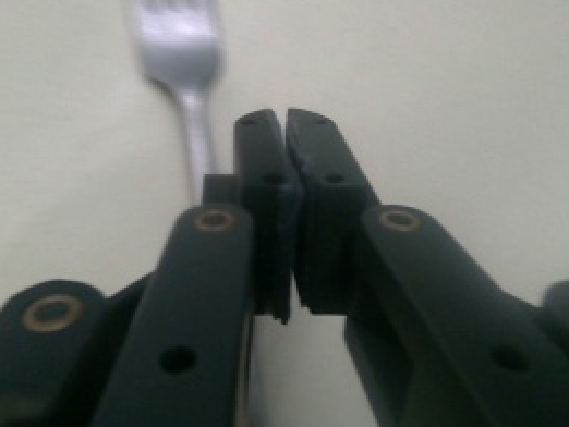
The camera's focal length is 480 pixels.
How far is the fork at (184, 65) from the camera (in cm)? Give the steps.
Actual size ≈ 2.2 cm
Endpoints: (142, 68), (221, 63)
Size in the image = √((221 − 142)² + (68 − 63)²) = 79 px
Depth = focal length × actual size / size in the image = 480 × 2.2 / 79 = 13.4 cm
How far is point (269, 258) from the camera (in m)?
0.09
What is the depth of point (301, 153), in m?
0.10
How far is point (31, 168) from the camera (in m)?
0.12
